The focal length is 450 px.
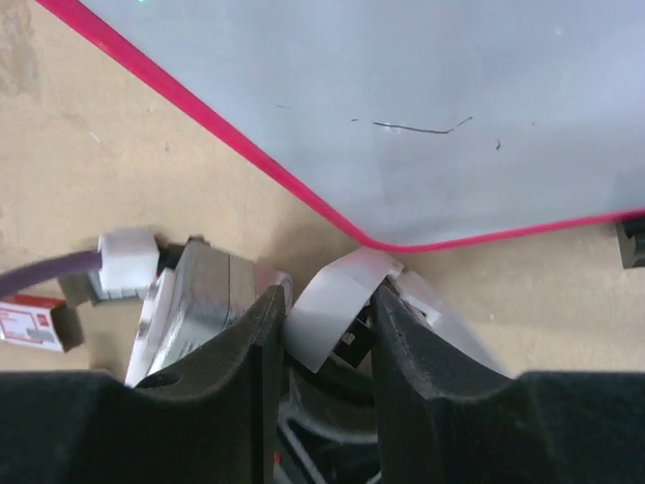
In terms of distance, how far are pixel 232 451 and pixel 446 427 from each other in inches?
1.68

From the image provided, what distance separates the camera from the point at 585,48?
3.35 inches

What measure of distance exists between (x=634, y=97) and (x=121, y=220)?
0.27 m

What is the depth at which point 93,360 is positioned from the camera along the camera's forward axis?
1.146 ft

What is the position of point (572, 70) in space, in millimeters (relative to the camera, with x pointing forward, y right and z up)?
(91, 51, 35)

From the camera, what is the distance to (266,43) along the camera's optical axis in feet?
0.26

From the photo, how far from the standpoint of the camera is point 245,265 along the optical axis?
0.534 ft

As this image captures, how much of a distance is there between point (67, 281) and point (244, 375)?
0.832 feet

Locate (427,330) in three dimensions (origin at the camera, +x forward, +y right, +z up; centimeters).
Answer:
(10.1, 2.4, -2.0)

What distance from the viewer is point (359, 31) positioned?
3.13 inches

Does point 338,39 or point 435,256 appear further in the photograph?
point 435,256

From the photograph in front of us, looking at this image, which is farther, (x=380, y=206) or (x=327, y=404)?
(x=327, y=404)

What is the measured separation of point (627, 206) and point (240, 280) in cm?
13.4

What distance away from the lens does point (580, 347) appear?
0.20 metres

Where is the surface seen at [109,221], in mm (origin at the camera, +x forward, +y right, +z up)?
(291, -137, 13)

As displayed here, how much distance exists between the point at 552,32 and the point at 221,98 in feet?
0.21

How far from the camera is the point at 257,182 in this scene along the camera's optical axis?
239mm

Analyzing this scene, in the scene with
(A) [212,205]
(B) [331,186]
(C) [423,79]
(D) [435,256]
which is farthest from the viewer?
(A) [212,205]

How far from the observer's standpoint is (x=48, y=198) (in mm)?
306

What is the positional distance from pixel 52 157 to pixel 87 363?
162 millimetres

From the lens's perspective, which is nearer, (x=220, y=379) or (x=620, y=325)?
(x=220, y=379)

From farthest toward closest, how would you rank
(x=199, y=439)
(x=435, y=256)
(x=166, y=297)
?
(x=435, y=256), (x=166, y=297), (x=199, y=439)

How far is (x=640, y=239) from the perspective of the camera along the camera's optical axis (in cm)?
15.0
